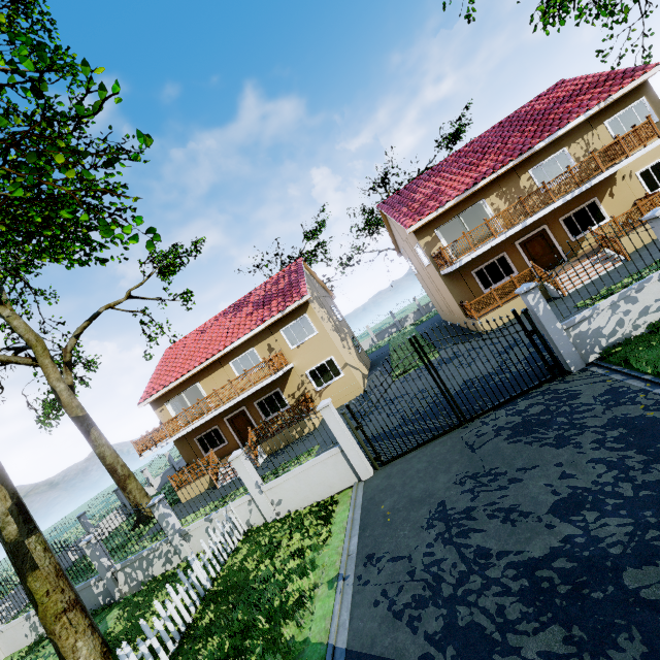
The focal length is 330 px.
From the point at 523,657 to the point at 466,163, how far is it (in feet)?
72.0

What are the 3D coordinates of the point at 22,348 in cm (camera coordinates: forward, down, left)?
(2212, 121, 2064)

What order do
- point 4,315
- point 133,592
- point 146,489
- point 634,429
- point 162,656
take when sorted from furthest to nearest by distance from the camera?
point 146,489
point 4,315
point 133,592
point 162,656
point 634,429

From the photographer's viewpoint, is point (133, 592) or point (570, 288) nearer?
point (133, 592)

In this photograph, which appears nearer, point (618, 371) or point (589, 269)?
point (618, 371)

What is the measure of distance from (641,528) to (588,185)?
15.3 metres

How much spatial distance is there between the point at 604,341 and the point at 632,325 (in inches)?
29.0

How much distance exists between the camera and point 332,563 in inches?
277

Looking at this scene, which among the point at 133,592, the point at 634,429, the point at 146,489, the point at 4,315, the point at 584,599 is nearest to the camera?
the point at 584,599

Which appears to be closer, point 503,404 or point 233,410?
point 503,404

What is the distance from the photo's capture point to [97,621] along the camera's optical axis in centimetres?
1063

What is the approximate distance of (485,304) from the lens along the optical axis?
1648cm

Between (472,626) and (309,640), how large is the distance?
9.54ft

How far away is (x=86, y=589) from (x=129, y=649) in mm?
8018

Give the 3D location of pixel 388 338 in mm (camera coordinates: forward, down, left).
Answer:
(36094, 959, -6373)

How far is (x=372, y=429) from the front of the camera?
13.1m

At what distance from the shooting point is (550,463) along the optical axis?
604cm

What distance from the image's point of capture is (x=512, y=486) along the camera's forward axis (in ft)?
19.8

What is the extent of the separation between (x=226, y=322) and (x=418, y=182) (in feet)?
53.1

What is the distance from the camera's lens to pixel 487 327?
1650 cm

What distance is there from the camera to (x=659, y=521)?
13.5 ft

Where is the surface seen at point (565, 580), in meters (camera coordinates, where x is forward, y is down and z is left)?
(4.10, 3.11, -2.93)

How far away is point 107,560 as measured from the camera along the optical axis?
455 inches
